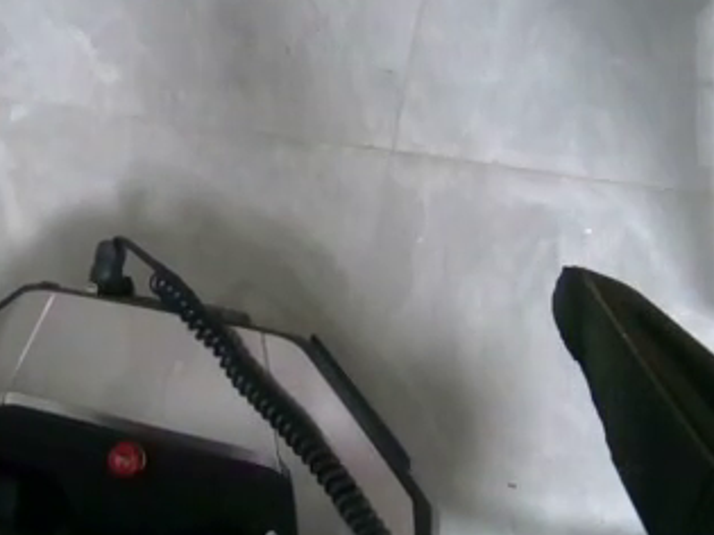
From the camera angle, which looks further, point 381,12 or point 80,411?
point 381,12

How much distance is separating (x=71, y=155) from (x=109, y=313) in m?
0.351

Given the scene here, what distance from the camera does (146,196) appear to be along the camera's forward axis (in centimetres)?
80.6

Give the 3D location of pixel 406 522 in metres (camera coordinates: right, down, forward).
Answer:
(0.032, 0.174, 0.511)

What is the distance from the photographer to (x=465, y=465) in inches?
28.90

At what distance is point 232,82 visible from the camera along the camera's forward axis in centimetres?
80.7

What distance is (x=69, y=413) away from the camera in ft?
1.764

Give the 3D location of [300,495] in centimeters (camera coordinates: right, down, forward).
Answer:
(-4.0, 15.9, 51.2)

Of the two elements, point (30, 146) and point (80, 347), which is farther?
point (30, 146)

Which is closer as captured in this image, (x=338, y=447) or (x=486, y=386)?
(x=338, y=447)

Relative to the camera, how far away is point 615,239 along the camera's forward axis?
0.740 m

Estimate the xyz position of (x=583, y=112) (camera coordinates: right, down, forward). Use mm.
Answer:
(209, -146, 757)

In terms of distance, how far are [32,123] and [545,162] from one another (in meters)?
0.560

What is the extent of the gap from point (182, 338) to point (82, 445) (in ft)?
0.377

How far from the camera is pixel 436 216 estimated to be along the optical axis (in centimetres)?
76.1

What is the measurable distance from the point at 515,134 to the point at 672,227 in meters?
0.163

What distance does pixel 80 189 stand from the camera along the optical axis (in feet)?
2.681

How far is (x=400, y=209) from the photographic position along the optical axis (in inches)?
30.14

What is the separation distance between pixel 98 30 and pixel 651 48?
575mm

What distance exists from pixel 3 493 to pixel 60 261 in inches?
13.30

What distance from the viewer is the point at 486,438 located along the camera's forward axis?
0.734 metres
